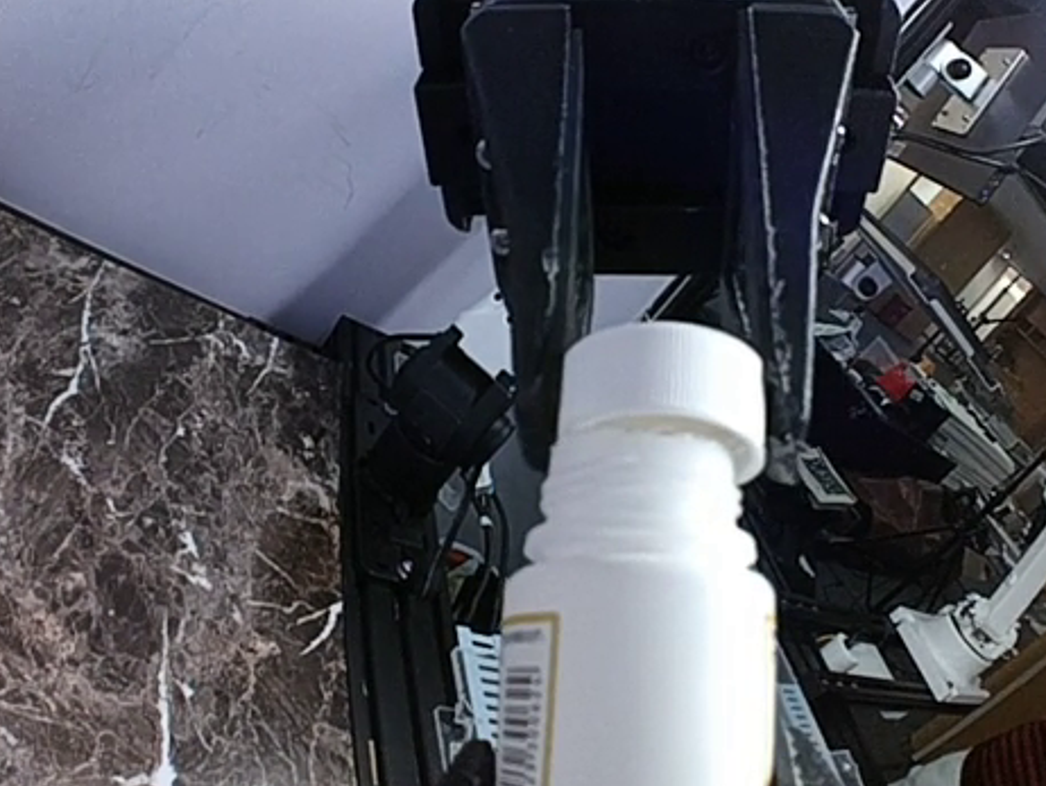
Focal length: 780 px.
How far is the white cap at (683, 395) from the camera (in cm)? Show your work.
True size ≈ 2.5 cm
Edges: (564, 364), (763, 416)
Size in the image = √((763 - 564)² + (416 - 364)²) = 206 px
Depth = focal length · true size / size in the image = 780 · 2.5 / 206 = 9.5 cm
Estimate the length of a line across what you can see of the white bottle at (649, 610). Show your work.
True size ≈ 3.1 cm
Edges: (506, 610), (773, 610)
Size in the image = 773 - 506 = 267 px
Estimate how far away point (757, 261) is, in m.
0.110
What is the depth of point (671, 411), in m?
0.088
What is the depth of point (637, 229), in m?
0.170
